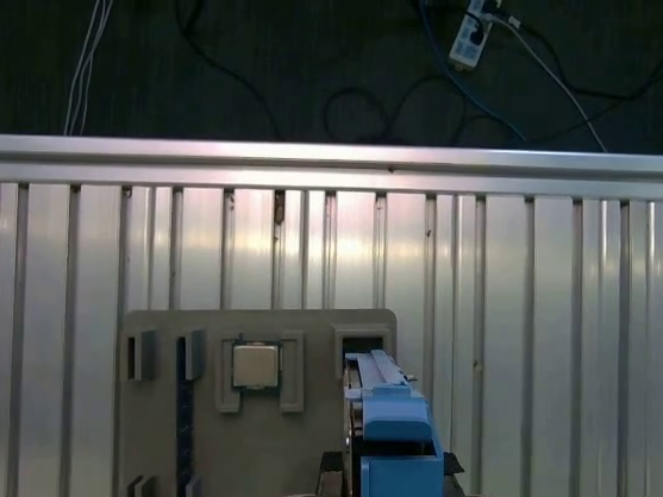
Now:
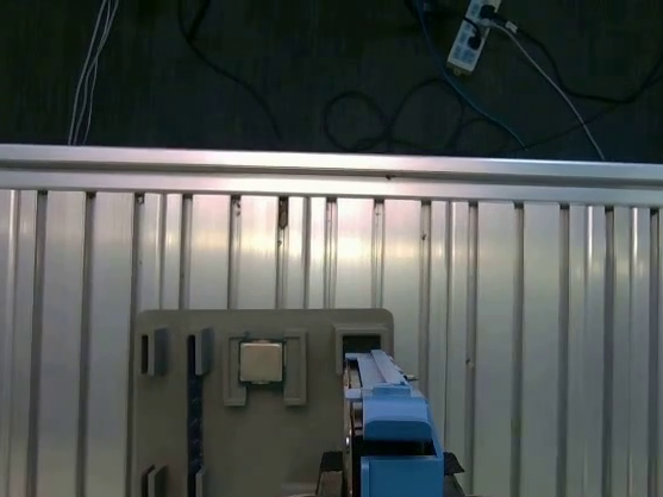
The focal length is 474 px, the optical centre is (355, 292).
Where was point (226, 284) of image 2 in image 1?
[219, 283]
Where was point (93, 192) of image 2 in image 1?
[78, 185]
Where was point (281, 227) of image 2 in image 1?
[277, 223]
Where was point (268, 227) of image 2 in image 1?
[263, 223]
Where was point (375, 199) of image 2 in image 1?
[377, 192]
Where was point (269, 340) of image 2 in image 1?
[264, 343]
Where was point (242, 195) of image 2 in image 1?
[235, 188]
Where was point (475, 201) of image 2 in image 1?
[483, 195]
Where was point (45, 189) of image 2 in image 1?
[27, 182]
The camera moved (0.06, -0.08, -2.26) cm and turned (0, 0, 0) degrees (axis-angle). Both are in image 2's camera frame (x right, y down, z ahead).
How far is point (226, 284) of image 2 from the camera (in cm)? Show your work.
Match in image 1: (219, 283)
Lens distortion: small
Without the rotation = (219, 283) rotated by (0, 0, 0) degrees = (219, 283)
Parallax in x = 219 − 226 = -7 px, too small to triangulate
Depth ≈ 39.0 cm
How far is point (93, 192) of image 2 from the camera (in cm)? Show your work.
Match in image 1: (78, 185)
Lens distortion: small
Without the rotation = (78, 185) rotated by (0, 0, 0) degrees = (78, 185)
Parallax in x = 78 − 93 = -15 px
Pixels from centre = 78 − 355 = -277 px
Depth = (focal length × move right − pixels from centre × move ahead) / parallax = (474 × 0.06 − (-277) × (-2.26)) / (-15) = (28.44 − 626.02) / (-15) = -597.58 / (-15) = 39.8 cm
